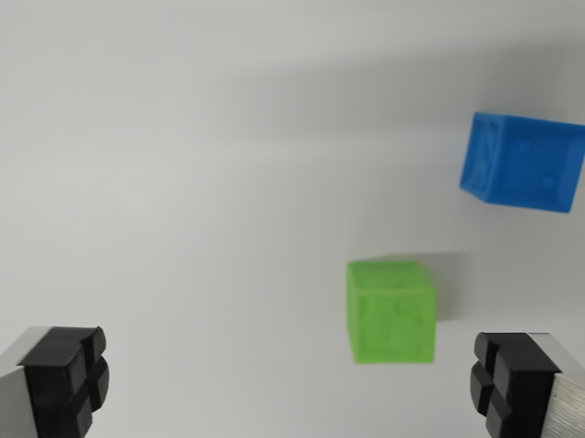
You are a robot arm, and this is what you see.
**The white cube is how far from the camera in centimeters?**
White cube not found

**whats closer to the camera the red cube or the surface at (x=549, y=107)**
Red cube not visible

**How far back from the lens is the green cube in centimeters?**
30.8

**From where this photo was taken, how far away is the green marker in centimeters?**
No green marker in view

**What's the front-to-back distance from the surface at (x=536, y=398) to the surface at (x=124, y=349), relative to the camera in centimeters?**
27.6

